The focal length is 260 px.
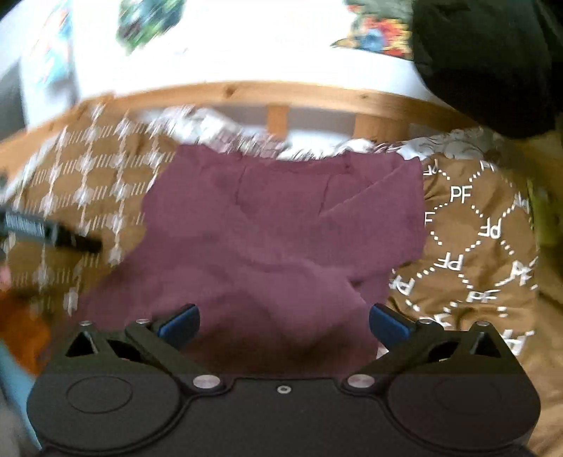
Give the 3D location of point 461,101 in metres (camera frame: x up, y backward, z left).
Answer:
(0.192, -0.259, -0.238)

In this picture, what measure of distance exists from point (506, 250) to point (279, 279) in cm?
28.2

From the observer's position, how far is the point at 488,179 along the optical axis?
28.1 centimetres

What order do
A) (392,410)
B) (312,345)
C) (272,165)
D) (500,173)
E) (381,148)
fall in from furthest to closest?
1. (381,148)
2. (272,165)
3. (500,173)
4. (312,345)
5. (392,410)

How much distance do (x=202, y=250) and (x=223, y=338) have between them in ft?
0.43

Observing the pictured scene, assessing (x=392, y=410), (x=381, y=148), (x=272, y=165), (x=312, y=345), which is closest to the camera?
(x=392, y=410)

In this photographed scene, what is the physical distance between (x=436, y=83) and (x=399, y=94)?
21.8 cm

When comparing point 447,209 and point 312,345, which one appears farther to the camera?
point 447,209

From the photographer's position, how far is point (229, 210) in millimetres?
370

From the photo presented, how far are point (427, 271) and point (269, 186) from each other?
9.75 inches

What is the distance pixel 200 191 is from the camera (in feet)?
1.26

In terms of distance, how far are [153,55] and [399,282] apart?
30.28 inches

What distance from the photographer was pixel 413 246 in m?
0.30

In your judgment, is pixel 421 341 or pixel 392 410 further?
pixel 421 341

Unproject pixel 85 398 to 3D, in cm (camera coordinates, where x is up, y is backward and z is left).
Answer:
(-3.5, -3.9, 4.6)

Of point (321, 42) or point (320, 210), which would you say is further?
point (321, 42)

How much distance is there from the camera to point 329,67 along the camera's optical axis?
493mm

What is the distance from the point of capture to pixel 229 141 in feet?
1.74

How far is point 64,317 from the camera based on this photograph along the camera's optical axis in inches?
9.10

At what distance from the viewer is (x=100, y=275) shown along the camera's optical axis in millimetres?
295

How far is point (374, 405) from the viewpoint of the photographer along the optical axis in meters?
0.05

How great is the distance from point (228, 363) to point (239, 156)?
38.2cm

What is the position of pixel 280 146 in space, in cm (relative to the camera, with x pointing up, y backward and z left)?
(20.4, -52.9, 1.0)
